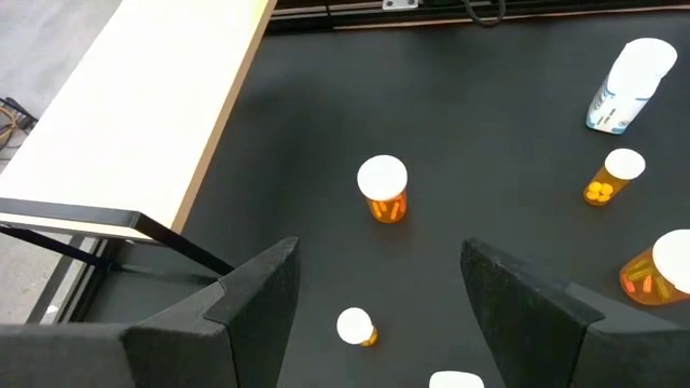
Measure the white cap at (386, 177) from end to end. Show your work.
True size ≈ 4.5 cm
Edge pixels: (357, 177), (406, 177)
Apparent size = 406 - 357 = 49 px
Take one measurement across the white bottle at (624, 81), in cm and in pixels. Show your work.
True size ≈ 4.1 cm
Edge pixels: (610, 72), (649, 99)
Apparent size = √((649 - 610)² + (99 - 72)²) = 47 px
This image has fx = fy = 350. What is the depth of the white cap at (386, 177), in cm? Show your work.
Distance from the camera = focal length × true size / apparent size = 350 × 4.5 / 49 = 32.1 cm
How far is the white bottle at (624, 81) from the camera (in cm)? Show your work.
Distance from the camera = focal length × true size / apparent size = 350 × 4.1 / 47 = 30.5 cm
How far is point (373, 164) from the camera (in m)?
0.328
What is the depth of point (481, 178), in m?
0.374
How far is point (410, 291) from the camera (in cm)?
33.6
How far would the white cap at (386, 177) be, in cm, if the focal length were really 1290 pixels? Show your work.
Distance from the camera = focal length × true size / apparent size = 1290 × 4.5 / 49 = 118.5 cm
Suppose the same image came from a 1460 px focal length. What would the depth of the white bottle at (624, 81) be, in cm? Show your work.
Distance from the camera = focal length × true size / apparent size = 1460 × 4.1 / 47 = 127.4 cm
